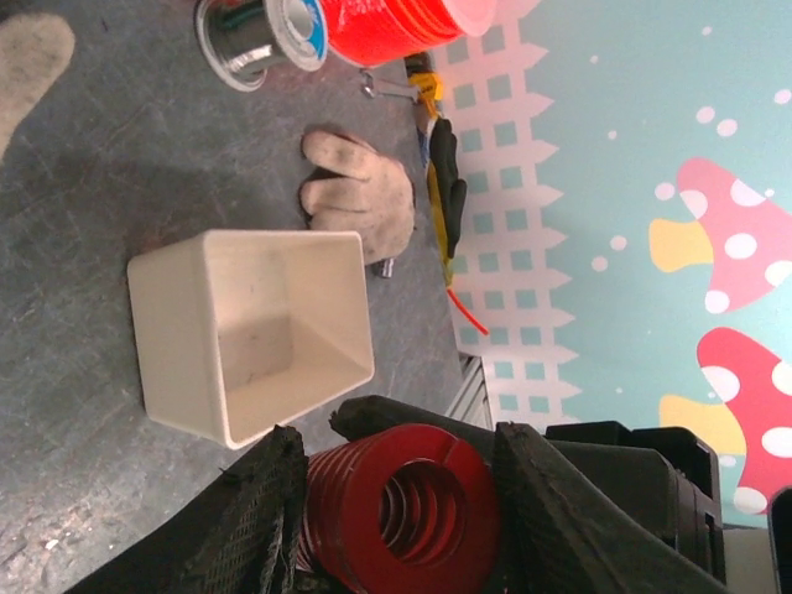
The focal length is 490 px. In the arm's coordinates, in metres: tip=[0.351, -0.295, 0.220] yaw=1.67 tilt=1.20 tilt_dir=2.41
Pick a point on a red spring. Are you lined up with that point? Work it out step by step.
Red spring: at (402, 519)
Going straight down, the gripper lands at: (422, 480)
Error right in the picture ≈ -0.003 m
Error up in the picture ≈ -0.007 m
Picture right, in the arm's axes = (cos(yaw), sin(yaw)) = (cos(1.67), sin(1.67)) = (-0.099, 0.995)
Picture up, in the arm's axes = (-sin(yaw), cos(yaw)) = (-0.995, -0.099)
Move = error right × picture right + error up × picture up = -0.003 × (-0.099, 0.995) + (-0.007) × (-0.995, -0.099) = (0.007, -0.002) m
New position = tip + move = (0.351, -0.295) + (0.007, -0.002) = (0.358, -0.297) m
Length of the move = √(0.007² + (-0.002)²) = 0.007 m
Lined up (within 0.02 m)? 0.007 < 0.02, so yes
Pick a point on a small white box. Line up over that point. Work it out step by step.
Small white box: at (251, 318)
Going straight down, the gripper lands at: (422, 480)
Error right in the picture ≈ 0.155 m (measured parallel to the ground, though from here the point appears left of the landing spot)
Error up in the picture ≈ 0.085 m
Picture right, in the arm's axes = (cos(yaw), sin(yaw)) = (cos(1.67), sin(1.67)) = (-0.099, 0.995)
Picture up, in the arm's axes = (-sin(yaw), cos(yaw)) = (-0.995, -0.099)
Move = error right × picture right + error up × picture up = 0.155 × (-0.099, 0.995) + 0.085 × (-0.995, -0.099) = (-0.100, 0.146) m
New position = tip + move = (0.351, -0.295) + (-0.100, 0.146) = (0.251, -0.149) m
Length of the move = √((-0.100)² + 0.146²) = 0.177 m
Lined up before the move (within 0.02 m)? 0.177 ≥ 0.02, so no
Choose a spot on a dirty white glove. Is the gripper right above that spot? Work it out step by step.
Dirty white glove: at (369, 201)
Going straight down, the gripper lands at: (422, 480)
Error right in the picture ≈ 0.257 m (measured parallel to the ground, though from here the point appears left of the landing spot)
Error up in the picture ≈ 0.214 m
Picture right, in the arm's axes = (cos(yaw), sin(yaw)) = (cos(1.67), sin(1.67)) = (-0.099, 0.995)
Picture up, in the arm's axes = (-sin(yaw), cos(yaw)) = (-0.995, -0.099)
Move = error right × picture right + error up × picture up = 0.257 × (-0.099, 0.995) + 0.214 × (-0.995, -0.099) = (-0.238, 0.235) m
New position = tip + move = (0.351, -0.295) + (-0.238, 0.235) = (0.113, -0.060) m
Length of the move = √((-0.238)² + 0.235²) = 0.334 m
Lined up (within 0.02 m)? 0.334 ≥ 0.02, so no
